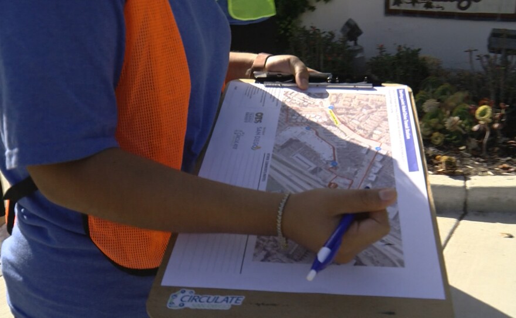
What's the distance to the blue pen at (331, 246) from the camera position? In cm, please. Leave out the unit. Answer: 84.6
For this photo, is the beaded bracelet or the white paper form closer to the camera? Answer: beaded bracelet
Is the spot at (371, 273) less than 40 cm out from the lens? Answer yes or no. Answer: No
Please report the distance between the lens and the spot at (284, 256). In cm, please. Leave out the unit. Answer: 91.1
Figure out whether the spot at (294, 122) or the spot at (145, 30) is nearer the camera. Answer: spot at (145, 30)
